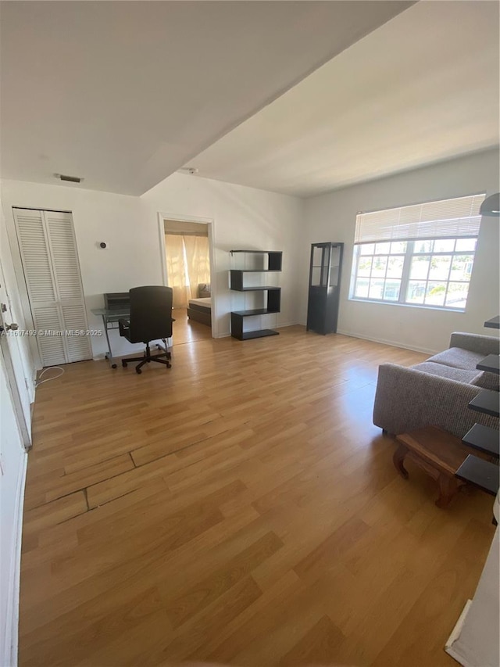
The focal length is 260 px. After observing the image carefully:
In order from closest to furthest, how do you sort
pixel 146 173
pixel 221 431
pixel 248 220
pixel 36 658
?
pixel 36 658, pixel 221 431, pixel 146 173, pixel 248 220

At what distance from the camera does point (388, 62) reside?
5.98 ft

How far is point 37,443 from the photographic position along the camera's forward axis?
6.84 feet

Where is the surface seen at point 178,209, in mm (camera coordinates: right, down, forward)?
(-1167, -2015, 4203)

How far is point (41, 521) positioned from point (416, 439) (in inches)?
90.3

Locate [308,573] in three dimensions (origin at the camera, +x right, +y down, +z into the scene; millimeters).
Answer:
(276, 1121, 1204)

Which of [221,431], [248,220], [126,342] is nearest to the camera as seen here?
[221,431]

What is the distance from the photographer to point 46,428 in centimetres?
229

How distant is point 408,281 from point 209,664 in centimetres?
496

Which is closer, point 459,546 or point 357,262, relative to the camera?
point 459,546

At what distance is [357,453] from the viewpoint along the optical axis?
1987 mm

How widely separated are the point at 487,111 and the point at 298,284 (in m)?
4.03

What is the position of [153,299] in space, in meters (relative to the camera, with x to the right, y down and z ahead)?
(-1.20, -0.42, 3.21)

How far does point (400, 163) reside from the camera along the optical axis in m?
3.75

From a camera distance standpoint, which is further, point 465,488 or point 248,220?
point 248,220

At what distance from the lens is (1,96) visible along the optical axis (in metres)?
1.51

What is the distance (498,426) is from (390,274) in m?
3.63

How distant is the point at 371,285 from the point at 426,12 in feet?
12.6

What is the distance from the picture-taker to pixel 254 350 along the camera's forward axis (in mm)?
4363

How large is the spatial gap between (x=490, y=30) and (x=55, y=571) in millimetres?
3876

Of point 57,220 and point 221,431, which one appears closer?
point 221,431

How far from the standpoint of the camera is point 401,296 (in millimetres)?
4531

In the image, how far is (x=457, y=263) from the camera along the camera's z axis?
12.6 ft
